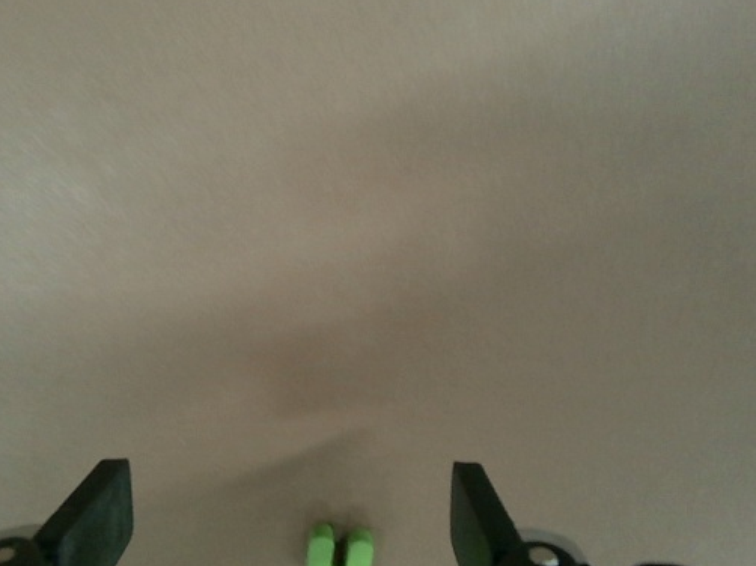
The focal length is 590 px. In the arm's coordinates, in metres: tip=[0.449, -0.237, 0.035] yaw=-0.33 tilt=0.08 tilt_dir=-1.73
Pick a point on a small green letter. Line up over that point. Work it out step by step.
Small green letter: pixel (341, 562)
Spot straight below the gripper: (296, 429)
Gap right in the picture ≈ 0.016 m
Gap up in the picture ≈ -0.053 m
Picture right, in the arm's axes = (cos(yaw), sin(yaw)) = (cos(-0.33), sin(-0.33)) = (0.946, -0.324)
Picture up, in the arm's axes = (-sin(yaw), cos(yaw)) = (0.324, 0.946)
Move = gap right × picture right + gap up × picture up = 0.016 × (0.946, -0.324) + (-0.053) × (0.324, 0.946) = (-0.002, -0.055) m
New position = tip + move = (0.449, -0.237) + (-0.002, -0.055) = (0.447, -0.292) m
Distance to move = √((-0.002)² + (-0.055)²) = 0.055 m
Lined up before moving (within 0.02 m)? 0.055 ≥ 0.02, so no
